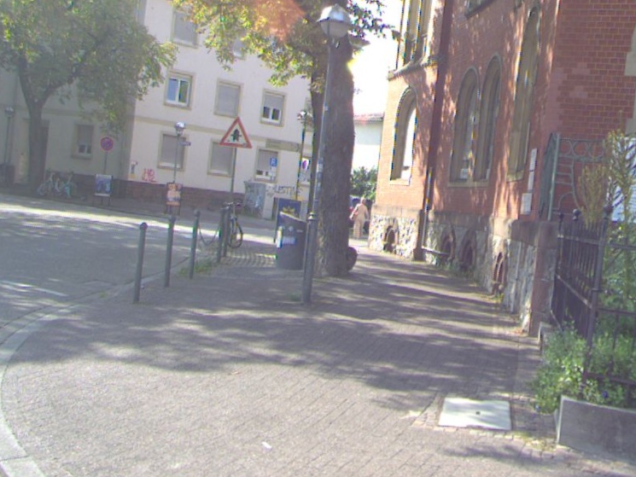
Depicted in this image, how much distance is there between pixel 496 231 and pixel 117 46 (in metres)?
25.7

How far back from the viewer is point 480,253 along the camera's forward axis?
16.9 metres

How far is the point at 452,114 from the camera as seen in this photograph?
2097 centimetres

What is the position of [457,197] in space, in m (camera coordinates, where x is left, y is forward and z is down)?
(-3.34, 19.86, -0.94)

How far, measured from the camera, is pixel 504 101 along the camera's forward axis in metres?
16.5

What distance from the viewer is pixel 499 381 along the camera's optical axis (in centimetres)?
702

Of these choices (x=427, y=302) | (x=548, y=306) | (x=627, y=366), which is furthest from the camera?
(x=427, y=302)

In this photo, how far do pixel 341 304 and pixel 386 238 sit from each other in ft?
44.3

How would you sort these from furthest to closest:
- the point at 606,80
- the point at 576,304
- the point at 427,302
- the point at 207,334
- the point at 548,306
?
the point at 427,302 → the point at 606,80 → the point at 548,306 → the point at 207,334 → the point at 576,304

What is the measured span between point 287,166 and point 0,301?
38.1 m

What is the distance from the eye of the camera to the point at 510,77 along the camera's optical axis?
599 inches

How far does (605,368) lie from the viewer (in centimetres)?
523

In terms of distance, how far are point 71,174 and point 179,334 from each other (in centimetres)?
3183

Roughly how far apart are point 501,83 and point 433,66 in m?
5.66

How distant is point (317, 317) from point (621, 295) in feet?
12.1

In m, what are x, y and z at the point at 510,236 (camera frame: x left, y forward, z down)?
(-3.05, 13.10, -0.02)

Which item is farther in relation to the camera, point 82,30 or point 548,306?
point 82,30

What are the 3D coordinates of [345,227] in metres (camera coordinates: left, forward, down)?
(-0.51, 14.83, -0.19)

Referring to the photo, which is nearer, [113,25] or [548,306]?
[548,306]

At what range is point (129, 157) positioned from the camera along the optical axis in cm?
4287

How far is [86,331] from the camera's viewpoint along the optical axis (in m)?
8.56

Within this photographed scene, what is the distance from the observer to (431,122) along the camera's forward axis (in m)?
22.2

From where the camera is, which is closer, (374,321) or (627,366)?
(627,366)
